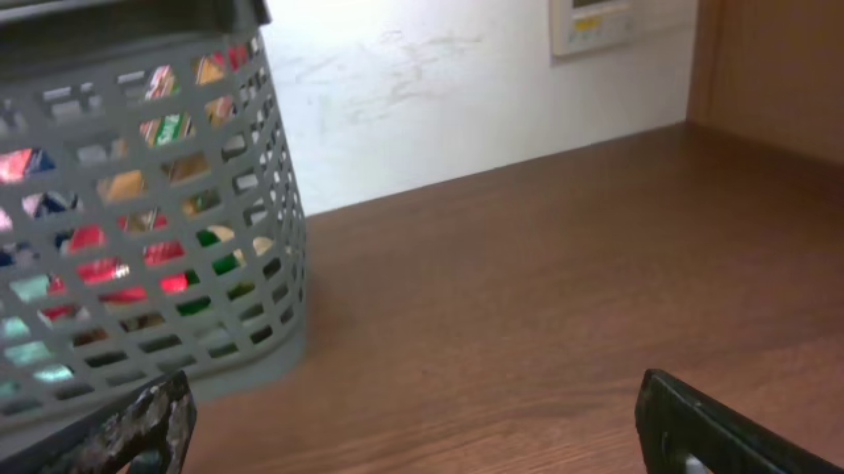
Query: What's the remaining forward stroke to the basket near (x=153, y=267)?
[A] 15.5 centimetres [B] 8.7 centimetres [C] 27.6 centimetres
Result: [A]
Query: Should the jaws be shifted right to match up with the basket?
[A] No [B] Yes
Result: [A]
